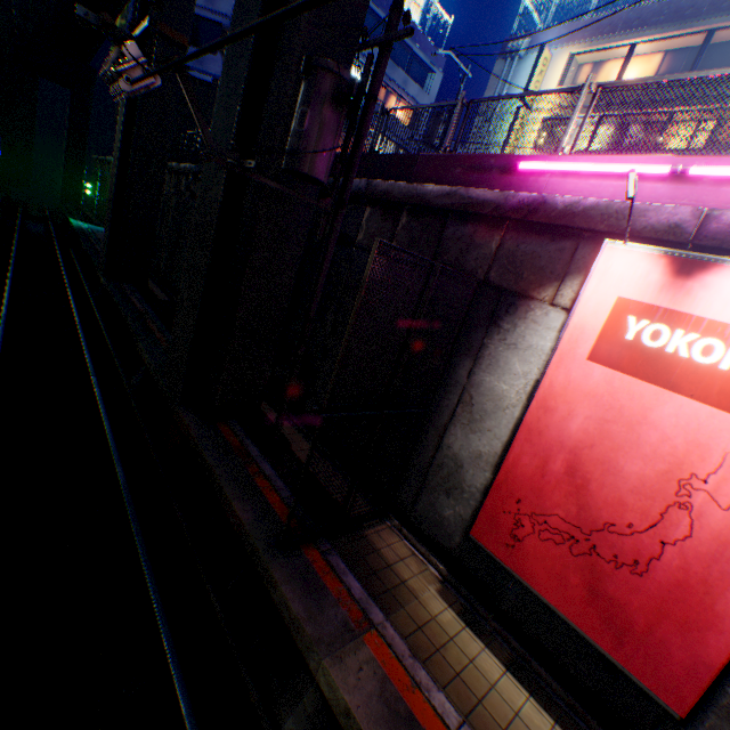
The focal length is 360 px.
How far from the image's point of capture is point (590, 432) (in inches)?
171

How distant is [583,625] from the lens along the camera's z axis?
4.30 metres

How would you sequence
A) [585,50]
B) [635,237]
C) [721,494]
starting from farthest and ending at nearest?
[585,50], [635,237], [721,494]

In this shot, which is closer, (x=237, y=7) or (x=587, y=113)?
(x=587, y=113)

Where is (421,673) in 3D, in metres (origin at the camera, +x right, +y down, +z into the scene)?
(0.72, 3.92, 4.64)

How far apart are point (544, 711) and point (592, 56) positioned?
25450 mm

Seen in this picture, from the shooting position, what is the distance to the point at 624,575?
404 centimetres

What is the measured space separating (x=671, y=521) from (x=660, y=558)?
41cm

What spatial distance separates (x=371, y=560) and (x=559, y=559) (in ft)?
9.71

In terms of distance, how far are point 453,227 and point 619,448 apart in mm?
4462

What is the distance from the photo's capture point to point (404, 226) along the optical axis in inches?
295

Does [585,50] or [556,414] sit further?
[585,50]

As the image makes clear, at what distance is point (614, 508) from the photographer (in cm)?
414

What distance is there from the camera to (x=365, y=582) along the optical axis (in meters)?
5.70

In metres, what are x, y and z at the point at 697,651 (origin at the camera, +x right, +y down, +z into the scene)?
(3.27, 2.82, 3.59)

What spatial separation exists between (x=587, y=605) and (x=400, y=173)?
27.1 ft

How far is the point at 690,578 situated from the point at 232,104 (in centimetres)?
1037

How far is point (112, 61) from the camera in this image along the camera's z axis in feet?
13.4

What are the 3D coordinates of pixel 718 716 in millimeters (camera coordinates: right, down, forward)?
(3803, 3790, 3932)

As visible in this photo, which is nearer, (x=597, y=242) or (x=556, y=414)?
(x=556, y=414)

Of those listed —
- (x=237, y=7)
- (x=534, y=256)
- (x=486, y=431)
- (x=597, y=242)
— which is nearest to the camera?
(x=597, y=242)

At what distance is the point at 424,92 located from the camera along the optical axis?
29.7 meters

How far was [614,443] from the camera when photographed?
13.7 feet
